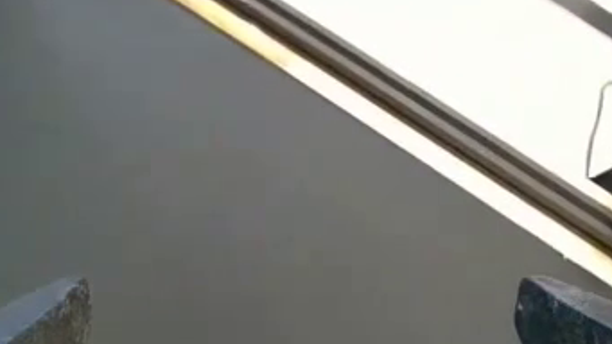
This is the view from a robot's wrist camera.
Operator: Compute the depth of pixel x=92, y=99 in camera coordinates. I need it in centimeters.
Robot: 39.7 cm
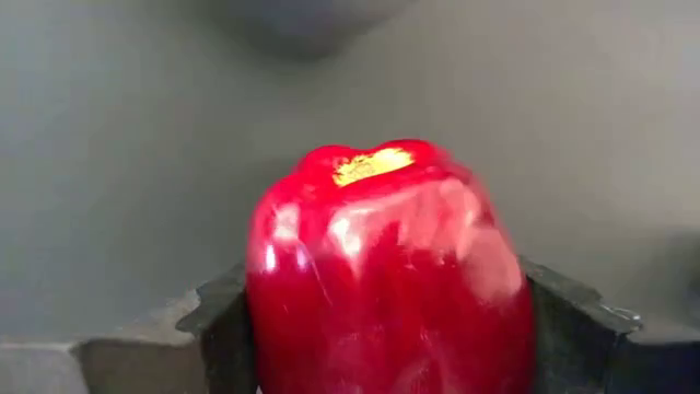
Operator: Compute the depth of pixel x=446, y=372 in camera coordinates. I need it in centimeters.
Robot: 6.9 cm
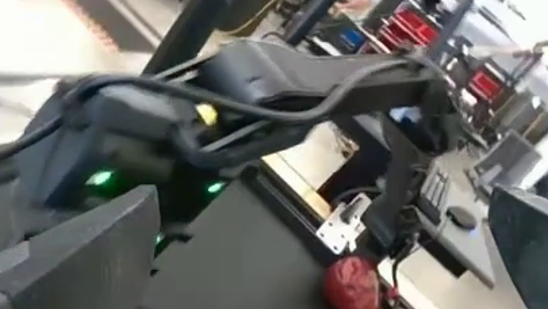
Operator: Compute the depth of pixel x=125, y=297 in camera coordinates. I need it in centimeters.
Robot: 9.1 cm
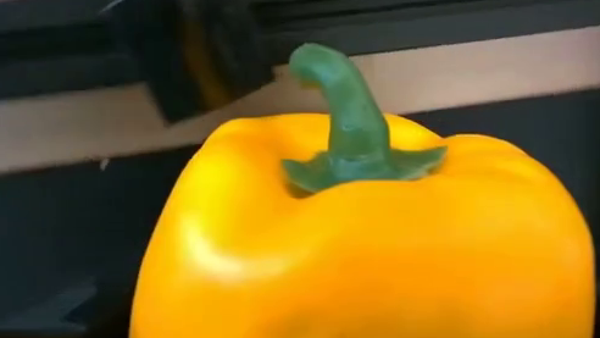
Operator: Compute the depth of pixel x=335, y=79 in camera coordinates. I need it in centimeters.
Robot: 7.8 cm
